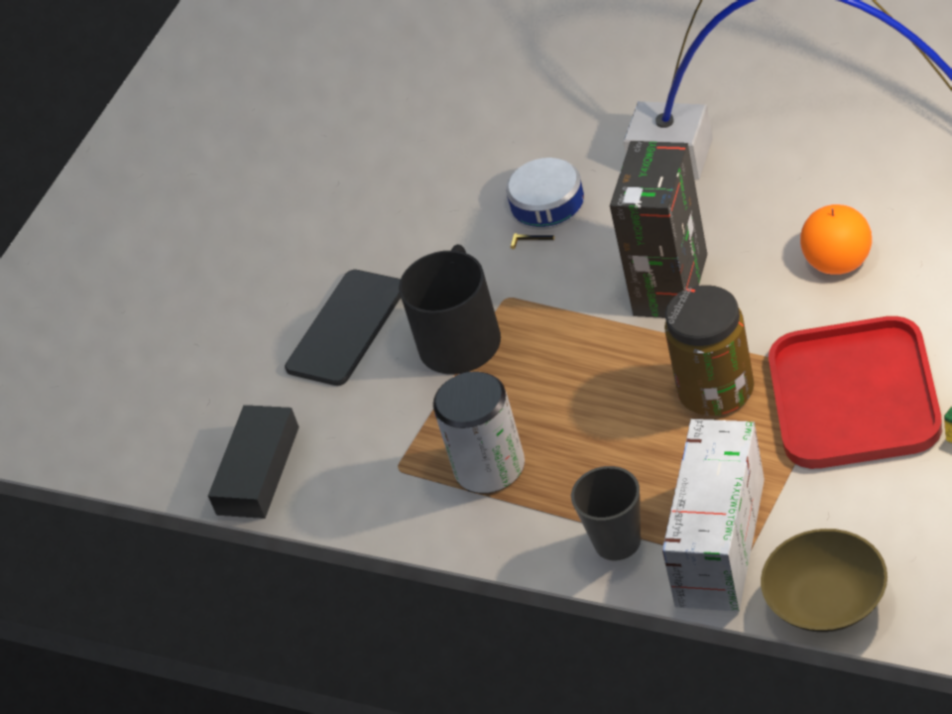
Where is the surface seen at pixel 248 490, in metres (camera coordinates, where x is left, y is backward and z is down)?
(0.233, -2.383, 0.137)

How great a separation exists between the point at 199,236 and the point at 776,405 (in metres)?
0.75

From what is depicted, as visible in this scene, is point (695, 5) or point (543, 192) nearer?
point (543, 192)

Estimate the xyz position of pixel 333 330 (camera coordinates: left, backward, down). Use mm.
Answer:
(156, -2550, -29)

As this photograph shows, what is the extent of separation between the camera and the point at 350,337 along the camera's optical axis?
8.327ft

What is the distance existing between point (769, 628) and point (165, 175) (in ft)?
3.33

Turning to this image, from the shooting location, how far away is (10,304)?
2697 mm

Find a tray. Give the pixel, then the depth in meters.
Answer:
(854, 392), 2.348 meters

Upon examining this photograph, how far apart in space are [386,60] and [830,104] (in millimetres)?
562

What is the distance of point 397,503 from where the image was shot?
2374 mm

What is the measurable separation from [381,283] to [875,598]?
2.334 ft

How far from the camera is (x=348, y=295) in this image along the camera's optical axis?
258.4 centimetres

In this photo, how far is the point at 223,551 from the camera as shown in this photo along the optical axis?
359.4 centimetres

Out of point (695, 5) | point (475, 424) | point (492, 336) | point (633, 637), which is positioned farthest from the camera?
point (633, 637)

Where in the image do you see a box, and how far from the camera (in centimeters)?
(657,225), 237.1 centimeters

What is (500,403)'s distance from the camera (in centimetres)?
228.9

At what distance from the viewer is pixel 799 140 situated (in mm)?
2622

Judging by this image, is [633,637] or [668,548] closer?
[668,548]

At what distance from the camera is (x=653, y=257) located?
7.902 feet
